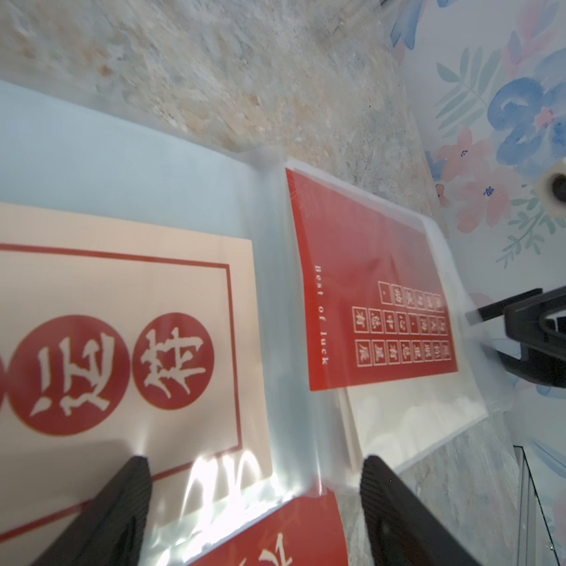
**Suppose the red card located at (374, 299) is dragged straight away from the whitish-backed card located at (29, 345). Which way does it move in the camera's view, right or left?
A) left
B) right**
B) right

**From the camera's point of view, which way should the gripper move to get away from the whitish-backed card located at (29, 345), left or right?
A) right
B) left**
A) right

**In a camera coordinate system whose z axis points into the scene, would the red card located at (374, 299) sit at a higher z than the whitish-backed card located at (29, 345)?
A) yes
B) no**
A) yes

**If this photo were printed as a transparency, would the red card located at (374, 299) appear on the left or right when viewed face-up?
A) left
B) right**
B) right

